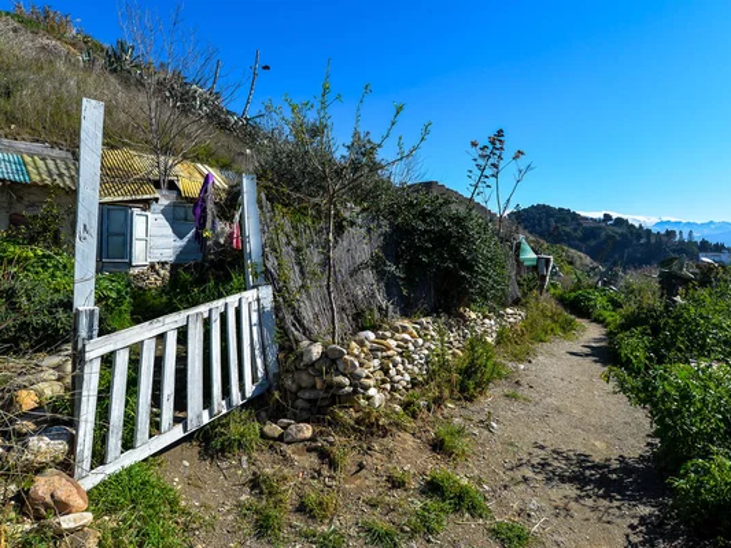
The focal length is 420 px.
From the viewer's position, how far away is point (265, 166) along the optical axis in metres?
8.60

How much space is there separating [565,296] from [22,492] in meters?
13.4

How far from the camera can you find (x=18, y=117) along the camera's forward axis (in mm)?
10414

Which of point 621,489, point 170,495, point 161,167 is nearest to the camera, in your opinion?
point 170,495

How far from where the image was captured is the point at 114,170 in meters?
9.50

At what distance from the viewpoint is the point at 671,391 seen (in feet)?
10.9

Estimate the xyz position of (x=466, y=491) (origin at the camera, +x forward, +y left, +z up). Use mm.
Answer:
(3260, -781, -1675)

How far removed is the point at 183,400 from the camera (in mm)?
3988

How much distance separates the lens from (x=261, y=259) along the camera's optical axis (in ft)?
14.3

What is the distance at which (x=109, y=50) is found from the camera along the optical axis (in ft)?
56.7

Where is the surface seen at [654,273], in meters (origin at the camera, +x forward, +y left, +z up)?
(15.89, -10.81, 0.03)

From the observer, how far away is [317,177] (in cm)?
686

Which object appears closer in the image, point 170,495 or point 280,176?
point 170,495

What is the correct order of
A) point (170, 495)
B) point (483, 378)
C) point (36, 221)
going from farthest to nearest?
point (36, 221)
point (483, 378)
point (170, 495)

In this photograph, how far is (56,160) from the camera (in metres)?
8.86

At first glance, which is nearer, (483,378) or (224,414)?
(224,414)

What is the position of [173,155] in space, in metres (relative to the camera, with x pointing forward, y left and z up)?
(11.06, 5.07, 3.13)

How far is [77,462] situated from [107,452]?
0.63 feet

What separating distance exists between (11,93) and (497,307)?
44.5ft

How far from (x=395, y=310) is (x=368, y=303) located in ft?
1.91

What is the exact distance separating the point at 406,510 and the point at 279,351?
202 cm

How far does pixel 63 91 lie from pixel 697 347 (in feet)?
54.1

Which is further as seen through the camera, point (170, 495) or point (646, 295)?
point (646, 295)
